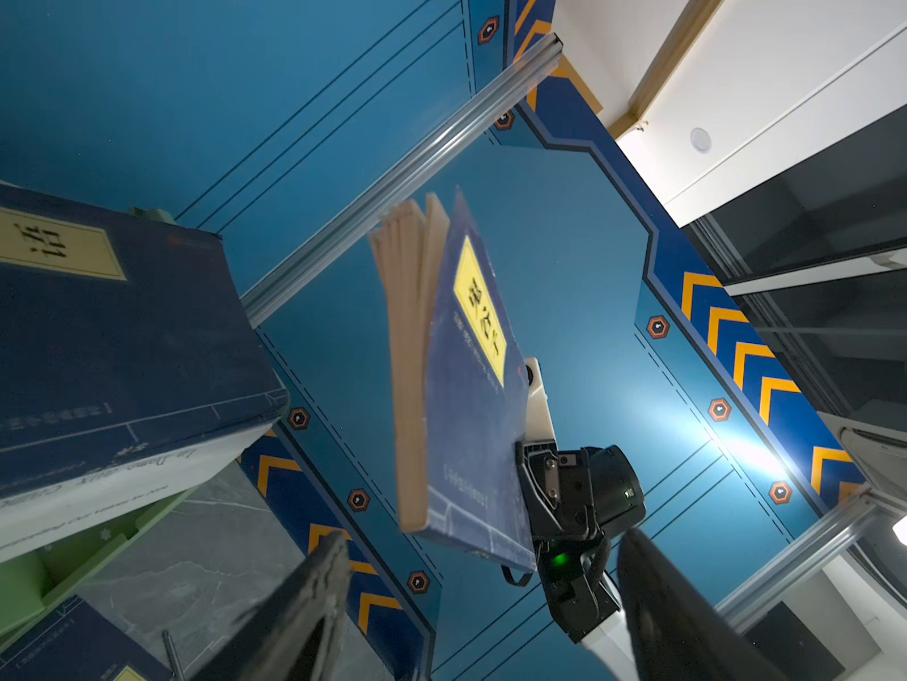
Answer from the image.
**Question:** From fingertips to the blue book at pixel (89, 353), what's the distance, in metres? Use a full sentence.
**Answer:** The gap from the gripper tips to the blue book at pixel (89, 353) is around 0.195 metres.

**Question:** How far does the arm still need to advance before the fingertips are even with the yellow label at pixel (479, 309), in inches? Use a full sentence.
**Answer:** The axial distance from the jaws to the yellow label at pixel (479, 309) is 4.3 inches.

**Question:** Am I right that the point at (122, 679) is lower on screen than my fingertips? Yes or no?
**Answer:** Yes.

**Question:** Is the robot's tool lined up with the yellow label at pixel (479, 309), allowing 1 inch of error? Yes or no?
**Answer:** yes

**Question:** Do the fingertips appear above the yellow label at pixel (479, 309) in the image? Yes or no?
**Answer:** No.

